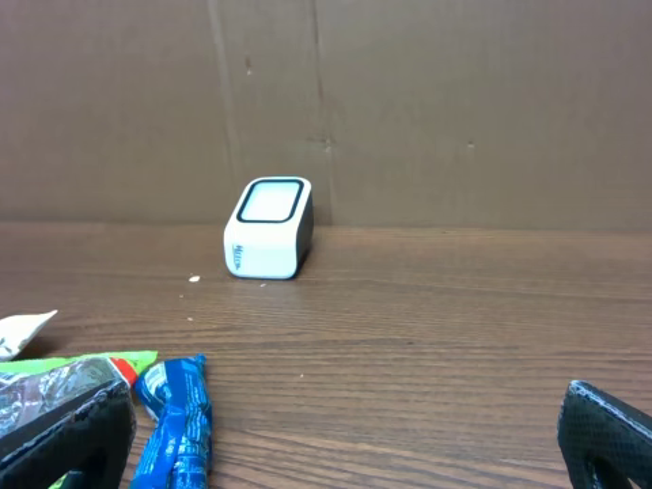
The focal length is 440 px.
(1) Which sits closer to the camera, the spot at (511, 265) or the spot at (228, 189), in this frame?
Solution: The spot at (511, 265)
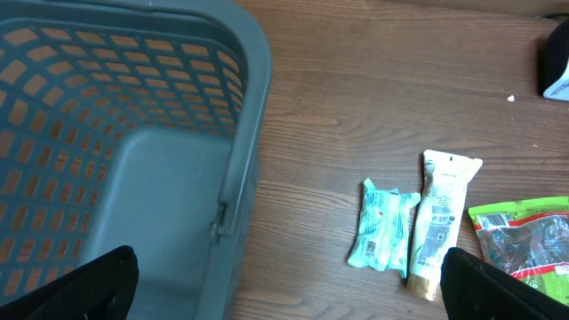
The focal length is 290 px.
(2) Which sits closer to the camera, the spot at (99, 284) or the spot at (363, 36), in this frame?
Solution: The spot at (99, 284)
